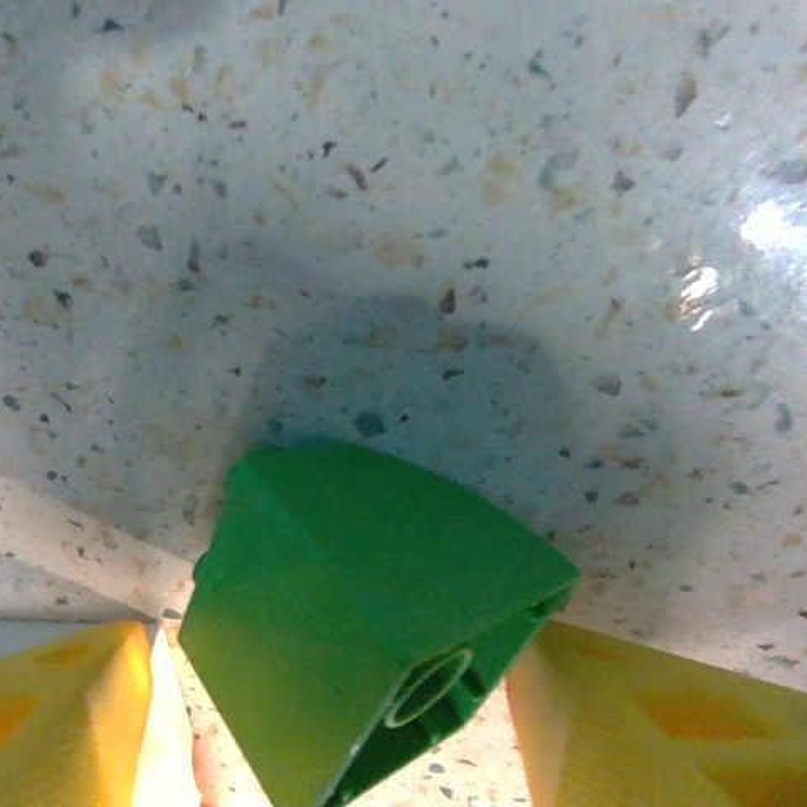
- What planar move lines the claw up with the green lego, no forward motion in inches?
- Right by 0.1 inches, up by 1.1 inches.
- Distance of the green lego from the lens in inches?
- 2.4 inches.
